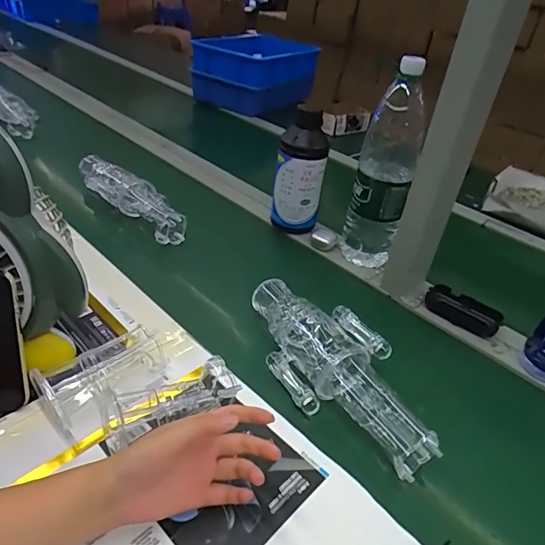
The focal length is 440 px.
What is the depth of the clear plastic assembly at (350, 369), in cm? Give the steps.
Opposite edges: (264, 280), (441, 456)
Actual size ≈ 30.4 cm
Apparent size = sqrt((441 - 264)^2 + (456 - 280)^2) = 250 px
Distance from the camera = focal length * actual size / apparent size = 440 * 30.4 / 250 = 53.5 cm
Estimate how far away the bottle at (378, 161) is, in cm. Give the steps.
Opposite edges: (419, 55), (356, 265)
Actual size ≈ 33.7 cm
Apparent size = sqrt((419 - 356)^2 + (265 - 55)^2) = 219 px
Distance from the camera = focal length * actual size / apparent size = 440 * 33.7 / 219 = 67.7 cm
